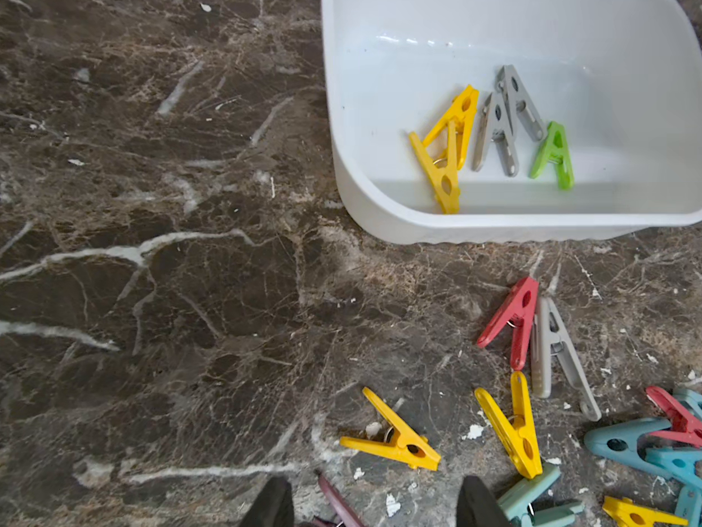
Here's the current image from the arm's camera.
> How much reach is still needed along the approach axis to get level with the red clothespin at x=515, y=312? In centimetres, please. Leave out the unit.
14
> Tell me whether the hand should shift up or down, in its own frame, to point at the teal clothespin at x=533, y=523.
down
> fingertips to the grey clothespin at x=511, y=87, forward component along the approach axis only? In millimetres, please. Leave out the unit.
235
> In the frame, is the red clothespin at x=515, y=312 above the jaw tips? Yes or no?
Yes.
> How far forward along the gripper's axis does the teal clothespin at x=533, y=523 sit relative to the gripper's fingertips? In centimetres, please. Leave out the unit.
7
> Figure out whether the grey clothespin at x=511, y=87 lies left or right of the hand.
right
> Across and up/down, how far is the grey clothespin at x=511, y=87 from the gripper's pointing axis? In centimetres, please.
right 10 and up 8
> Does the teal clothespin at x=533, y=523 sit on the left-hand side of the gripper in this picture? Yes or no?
No.
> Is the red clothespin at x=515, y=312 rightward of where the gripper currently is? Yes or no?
Yes.
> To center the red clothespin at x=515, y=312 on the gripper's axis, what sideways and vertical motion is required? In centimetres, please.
right 9 and down 3
